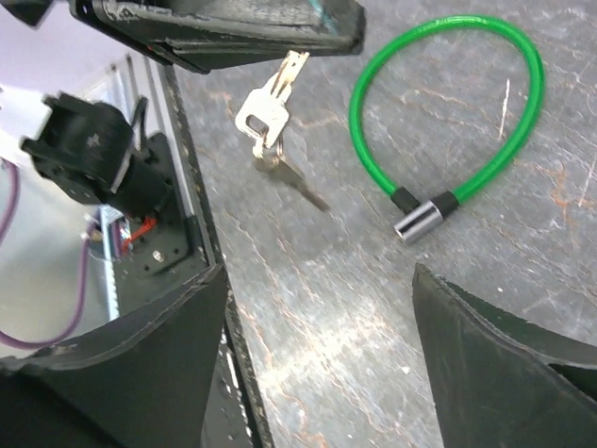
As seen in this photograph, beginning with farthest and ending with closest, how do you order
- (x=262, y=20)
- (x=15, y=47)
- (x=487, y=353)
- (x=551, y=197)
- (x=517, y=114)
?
(x=15, y=47) → (x=517, y=114) → (x=551, y=197) → (x=262, y=20) → (x=487, y=353)

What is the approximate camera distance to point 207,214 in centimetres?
46.3

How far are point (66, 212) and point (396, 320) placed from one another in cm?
46.7

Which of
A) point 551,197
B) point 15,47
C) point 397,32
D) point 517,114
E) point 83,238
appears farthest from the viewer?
point 15,47

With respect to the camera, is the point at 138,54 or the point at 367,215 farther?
the point at 138,54

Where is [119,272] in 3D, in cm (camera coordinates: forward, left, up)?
(47.7, 20.4, -5.5)

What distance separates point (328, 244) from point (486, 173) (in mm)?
153

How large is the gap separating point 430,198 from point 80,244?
42.8 cm

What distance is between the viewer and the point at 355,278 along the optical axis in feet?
1.182

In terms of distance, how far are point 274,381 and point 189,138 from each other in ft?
1.067

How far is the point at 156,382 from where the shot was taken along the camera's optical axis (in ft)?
0.289

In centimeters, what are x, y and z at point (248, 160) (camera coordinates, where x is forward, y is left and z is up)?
(47.2, 5.6, 7.2)

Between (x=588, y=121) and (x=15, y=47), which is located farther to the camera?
(x=15, y=47)

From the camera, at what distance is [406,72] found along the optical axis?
16.94 inches

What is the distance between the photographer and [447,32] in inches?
16.87

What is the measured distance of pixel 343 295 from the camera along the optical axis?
35.8cm

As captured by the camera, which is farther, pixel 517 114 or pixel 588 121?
pixel 517 114

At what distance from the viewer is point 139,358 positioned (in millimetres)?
80

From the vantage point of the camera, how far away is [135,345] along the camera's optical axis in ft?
0.261

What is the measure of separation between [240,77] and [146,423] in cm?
51.1

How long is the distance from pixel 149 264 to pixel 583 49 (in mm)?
482

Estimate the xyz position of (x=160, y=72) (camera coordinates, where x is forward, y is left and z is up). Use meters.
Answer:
(0.613, 0.202, 0.224)

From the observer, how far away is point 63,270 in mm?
520
